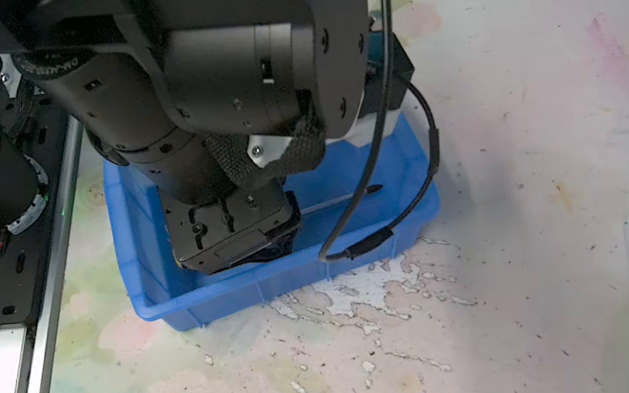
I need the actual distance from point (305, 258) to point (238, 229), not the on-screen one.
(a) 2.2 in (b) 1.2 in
a
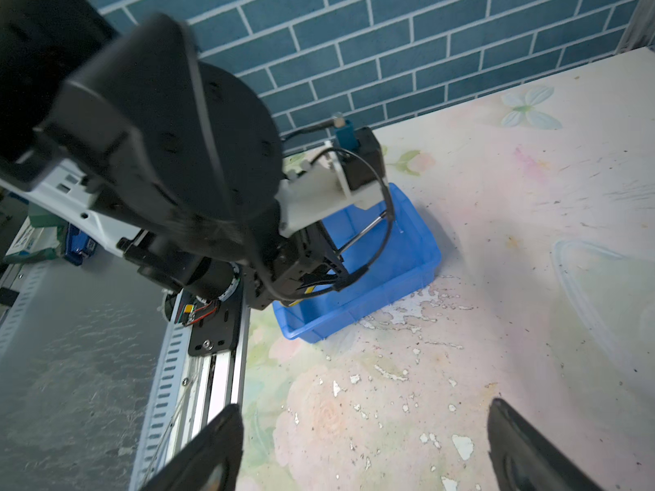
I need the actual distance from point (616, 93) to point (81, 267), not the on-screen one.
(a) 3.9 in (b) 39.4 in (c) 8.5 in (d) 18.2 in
b
